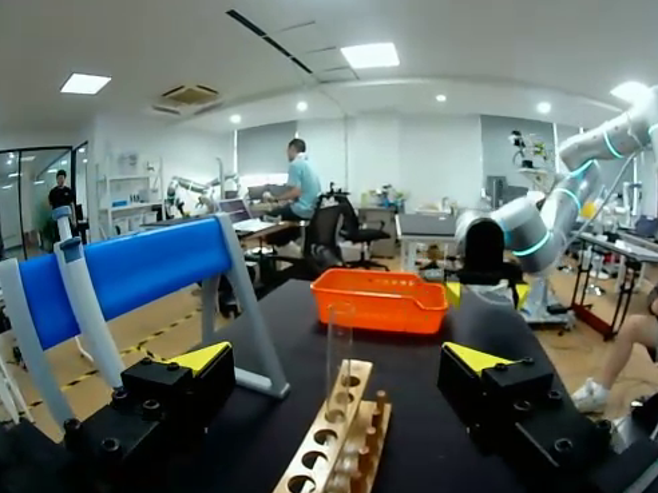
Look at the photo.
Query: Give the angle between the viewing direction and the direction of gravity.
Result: 78°
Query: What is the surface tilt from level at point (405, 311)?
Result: 81°
